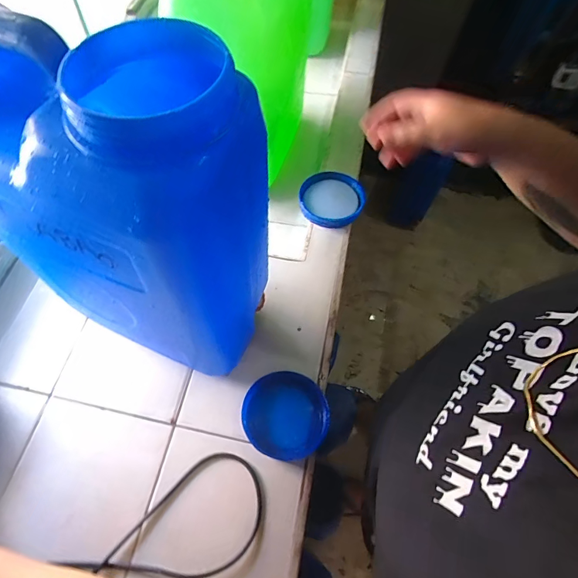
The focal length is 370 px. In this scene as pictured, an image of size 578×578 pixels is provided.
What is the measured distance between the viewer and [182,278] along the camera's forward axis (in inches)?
13.18

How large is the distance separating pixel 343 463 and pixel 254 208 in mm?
1081

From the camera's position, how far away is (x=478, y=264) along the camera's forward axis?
1712mm

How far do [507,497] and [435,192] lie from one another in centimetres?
175.1

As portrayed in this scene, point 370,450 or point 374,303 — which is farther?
point 374,303

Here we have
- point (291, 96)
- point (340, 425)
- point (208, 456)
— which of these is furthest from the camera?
point (340, 425)

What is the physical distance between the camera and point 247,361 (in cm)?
56.5

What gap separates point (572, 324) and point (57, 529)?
23.25 inches

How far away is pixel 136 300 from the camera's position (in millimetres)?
358

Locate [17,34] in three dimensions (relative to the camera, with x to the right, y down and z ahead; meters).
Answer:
(-0.187, -0.173, 0.253)

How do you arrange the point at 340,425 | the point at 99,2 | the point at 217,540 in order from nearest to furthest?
the point at 217,540
the point at 340,425
the point at 99,2

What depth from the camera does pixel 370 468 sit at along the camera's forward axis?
120.9cm

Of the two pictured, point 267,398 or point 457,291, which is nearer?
point 267,398

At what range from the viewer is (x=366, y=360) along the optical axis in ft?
4.619

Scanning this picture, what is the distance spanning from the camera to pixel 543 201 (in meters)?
0.395

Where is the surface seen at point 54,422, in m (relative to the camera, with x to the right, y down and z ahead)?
(-0.345, 0.198, 0.510)

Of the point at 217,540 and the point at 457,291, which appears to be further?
the point at 457,291

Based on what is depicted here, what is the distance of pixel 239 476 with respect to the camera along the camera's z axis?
1.600 feet

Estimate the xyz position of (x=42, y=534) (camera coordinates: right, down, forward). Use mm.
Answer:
(-317, 316, 434)

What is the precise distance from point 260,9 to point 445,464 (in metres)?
0.575

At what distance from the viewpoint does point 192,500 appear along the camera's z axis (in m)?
0.466

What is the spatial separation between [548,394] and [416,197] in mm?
1684

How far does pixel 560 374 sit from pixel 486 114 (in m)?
0.251
